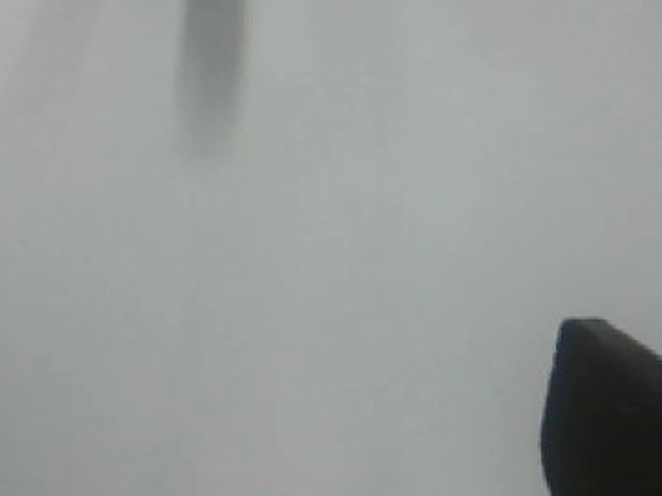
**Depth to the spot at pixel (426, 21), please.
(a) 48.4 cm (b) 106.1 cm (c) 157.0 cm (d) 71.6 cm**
a

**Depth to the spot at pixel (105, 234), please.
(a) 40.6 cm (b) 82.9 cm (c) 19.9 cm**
a

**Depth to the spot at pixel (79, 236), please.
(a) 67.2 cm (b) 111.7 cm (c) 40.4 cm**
c

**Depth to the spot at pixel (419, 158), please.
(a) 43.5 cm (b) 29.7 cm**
a

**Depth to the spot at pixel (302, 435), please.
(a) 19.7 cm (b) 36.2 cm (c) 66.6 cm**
b

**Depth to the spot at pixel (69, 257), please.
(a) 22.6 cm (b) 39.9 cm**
b

